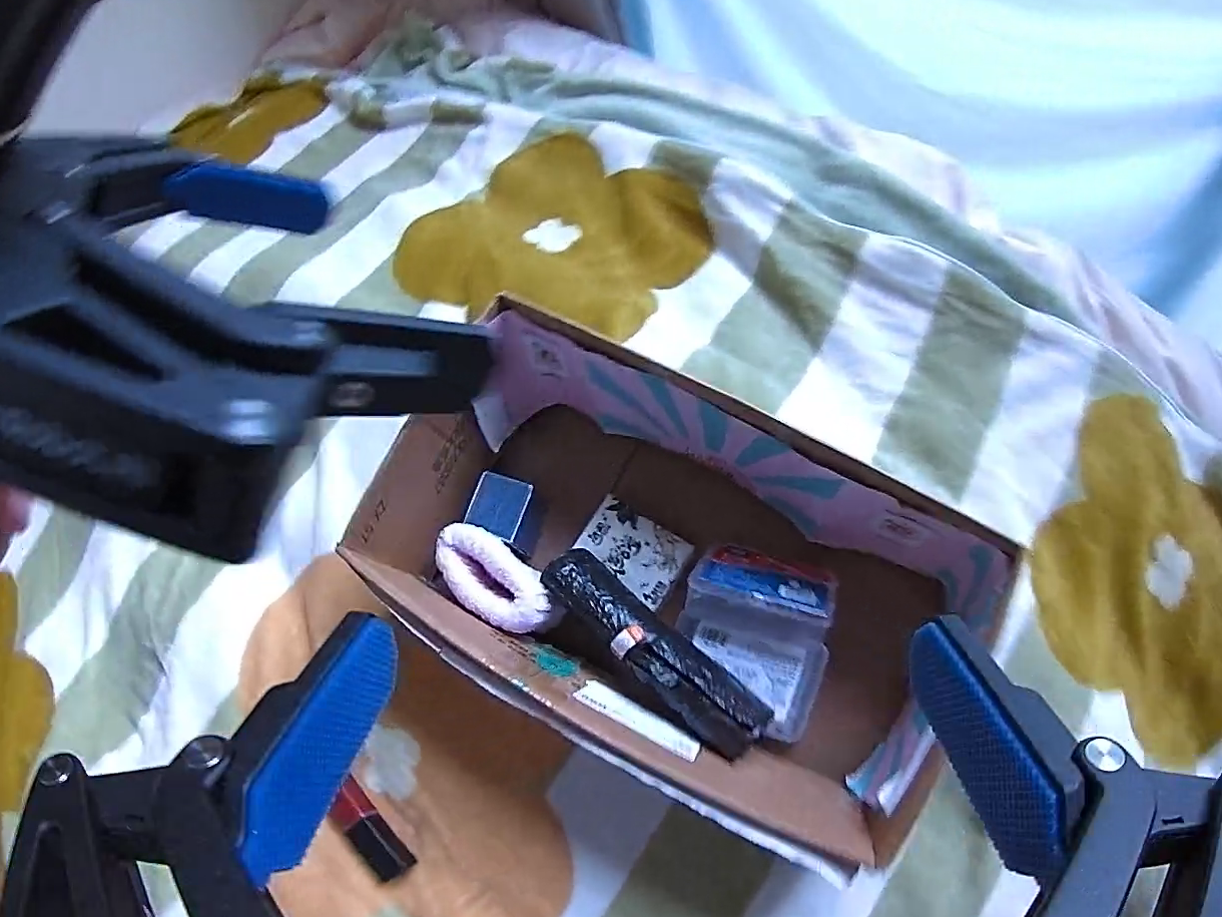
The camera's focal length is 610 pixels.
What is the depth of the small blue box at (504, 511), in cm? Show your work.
Real size ≈ 4.4 cm
Opposite edges: (472, 498), (540, 527)
Apparent size = √((540 − 472)² + (527 − 498)²) = 74 px
Distance from the camera = focal length × real size / apparent size = 610 × 4.4 / 74 = 36.3 cm
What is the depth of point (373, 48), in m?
0.68
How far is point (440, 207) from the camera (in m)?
0.51
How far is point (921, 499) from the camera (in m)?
0.26
